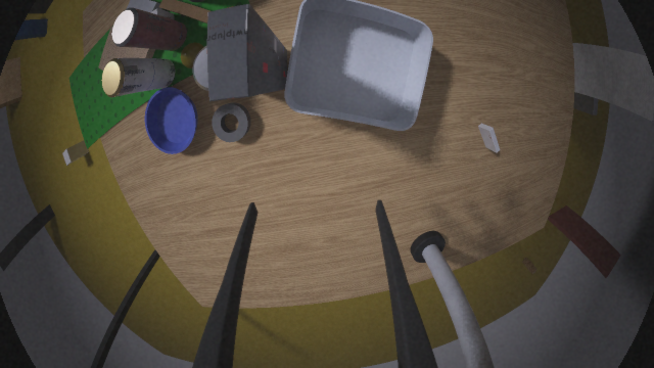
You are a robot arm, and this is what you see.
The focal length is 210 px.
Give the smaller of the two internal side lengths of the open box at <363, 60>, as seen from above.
16 centimetres

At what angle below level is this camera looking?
63°

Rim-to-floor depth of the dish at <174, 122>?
2 centimetres

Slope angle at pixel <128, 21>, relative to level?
1°

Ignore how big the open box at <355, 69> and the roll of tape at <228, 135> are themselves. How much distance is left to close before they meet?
7 centimetres

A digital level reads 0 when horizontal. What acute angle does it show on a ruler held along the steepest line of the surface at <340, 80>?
0°

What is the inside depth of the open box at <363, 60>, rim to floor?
6 centimetres

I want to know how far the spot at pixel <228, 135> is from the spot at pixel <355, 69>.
23 centimetres

